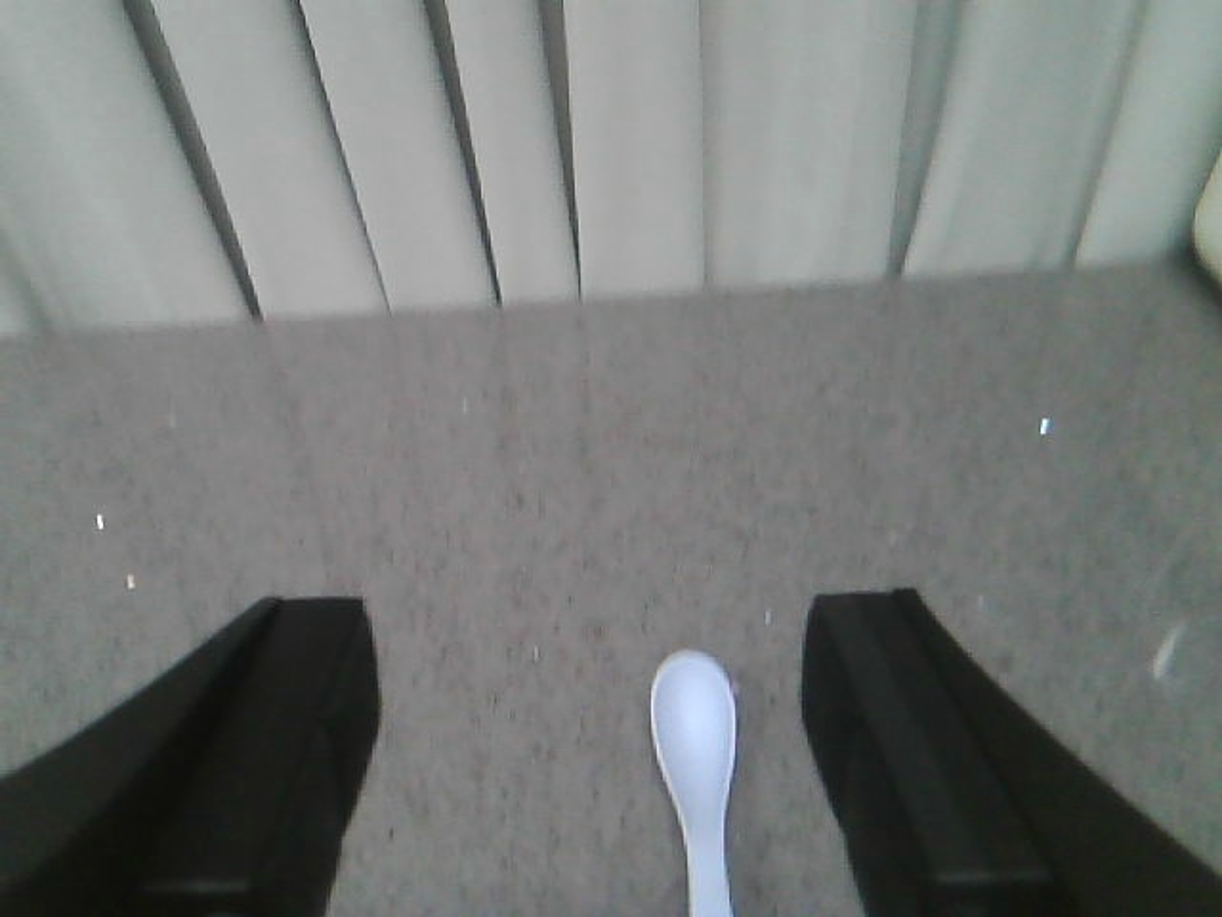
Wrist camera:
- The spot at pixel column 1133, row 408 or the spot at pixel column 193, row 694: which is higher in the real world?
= spot at pixel column 193, row 694
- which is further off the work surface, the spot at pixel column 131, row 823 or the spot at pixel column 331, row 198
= spot at pixel column 131, row 823
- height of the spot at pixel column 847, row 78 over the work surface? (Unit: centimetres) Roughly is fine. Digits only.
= 15
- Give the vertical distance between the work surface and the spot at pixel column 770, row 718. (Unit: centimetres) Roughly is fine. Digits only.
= 0
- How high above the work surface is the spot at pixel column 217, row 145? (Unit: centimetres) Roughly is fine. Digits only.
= 15
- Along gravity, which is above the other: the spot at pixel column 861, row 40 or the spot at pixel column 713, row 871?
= spot at pixel column 861, row 40
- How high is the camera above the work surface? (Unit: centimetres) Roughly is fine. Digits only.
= 38
